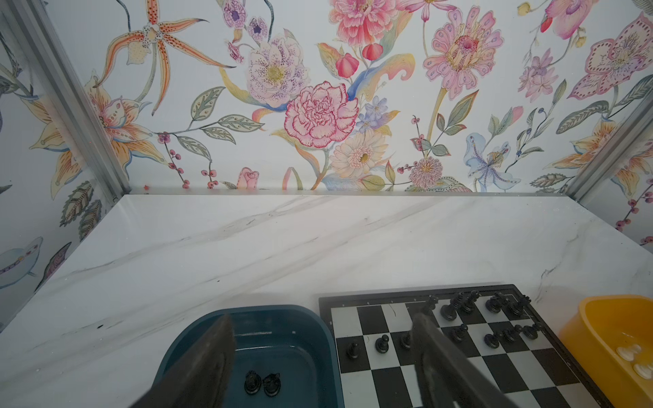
Centering the claw on the board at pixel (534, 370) means moving it 10.1 in right and 8.2 in down.
From the lens, the board is about 10.8 in away.
The side of the gripper that the black chessman at pixel (447, 310) is on is the right.
In the gripper's forward direction, the gap from the tips to the black chessman at pixel (447, 310) measures 6.1 in.
With respect to the fingers, the yellow bin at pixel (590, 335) is located on the right.
Along the tool axis, the yellow bin sits beyond the tool tip by 4.3 in.
In the wrist camera image, pointing straight at the yellow bin requires the gripper to move down.
